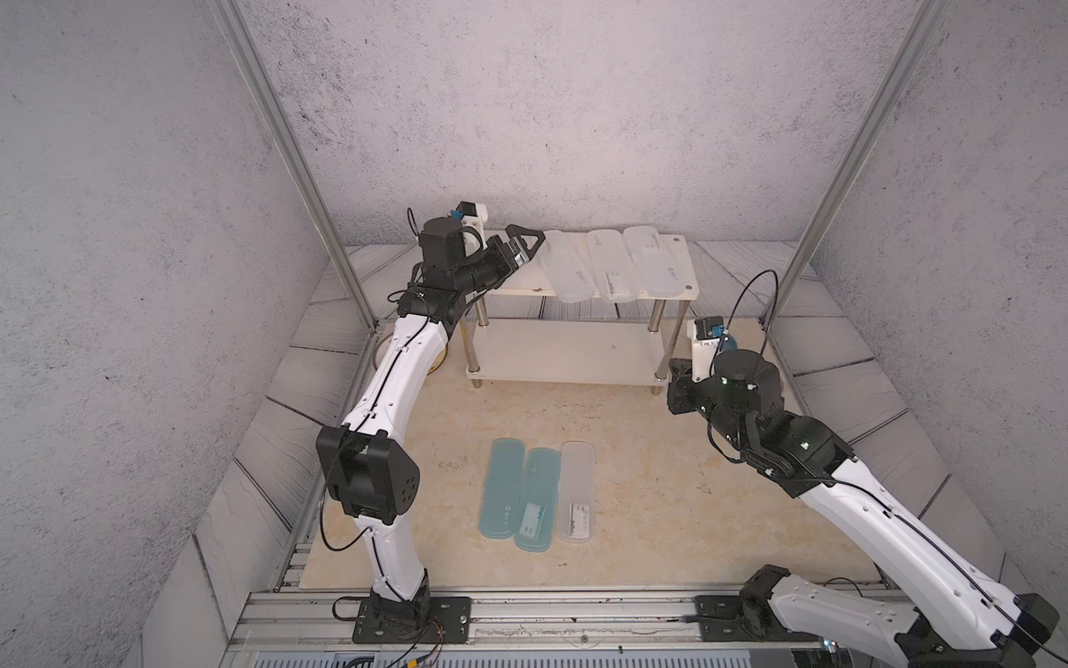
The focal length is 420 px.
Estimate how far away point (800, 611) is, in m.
0.587
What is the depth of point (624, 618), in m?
0.762
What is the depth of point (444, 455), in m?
0.965
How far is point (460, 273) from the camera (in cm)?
65.9
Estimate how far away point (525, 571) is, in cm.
80.8
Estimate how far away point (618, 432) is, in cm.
100.3
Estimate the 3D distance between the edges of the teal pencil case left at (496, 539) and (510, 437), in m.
0.226
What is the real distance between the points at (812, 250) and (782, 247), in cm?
6.8
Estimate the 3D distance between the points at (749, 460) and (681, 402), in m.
0.135
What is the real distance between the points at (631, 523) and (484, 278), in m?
0.579
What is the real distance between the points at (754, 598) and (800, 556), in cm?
22.9
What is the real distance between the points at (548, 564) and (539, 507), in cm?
10.8
